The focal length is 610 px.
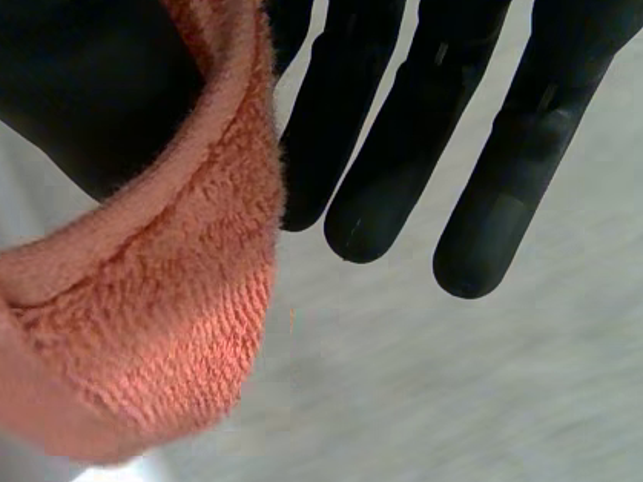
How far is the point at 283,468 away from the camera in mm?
518

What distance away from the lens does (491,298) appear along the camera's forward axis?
1.687 feet

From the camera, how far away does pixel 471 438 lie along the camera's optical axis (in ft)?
1.676

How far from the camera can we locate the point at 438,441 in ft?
1.681

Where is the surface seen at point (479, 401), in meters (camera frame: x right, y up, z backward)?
(0.133, -0.136, -0.512)

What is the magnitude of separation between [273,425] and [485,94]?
33.4 centimetres

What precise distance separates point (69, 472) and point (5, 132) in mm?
319

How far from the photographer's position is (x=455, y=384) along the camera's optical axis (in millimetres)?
513

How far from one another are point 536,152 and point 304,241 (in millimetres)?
400

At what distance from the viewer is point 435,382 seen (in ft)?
1.687

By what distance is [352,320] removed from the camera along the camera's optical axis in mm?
520

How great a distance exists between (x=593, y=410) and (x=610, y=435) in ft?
0.081

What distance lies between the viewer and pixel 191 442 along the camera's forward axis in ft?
1.714

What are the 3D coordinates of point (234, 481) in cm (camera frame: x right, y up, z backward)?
(-7.8, -21.3, -52.0)

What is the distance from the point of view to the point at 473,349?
513mm

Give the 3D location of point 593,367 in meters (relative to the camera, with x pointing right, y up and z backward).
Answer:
(0.225, -0.106, -0.508)

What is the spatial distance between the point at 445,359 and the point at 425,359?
0.055 feet

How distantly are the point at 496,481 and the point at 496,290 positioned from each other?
0.162 m
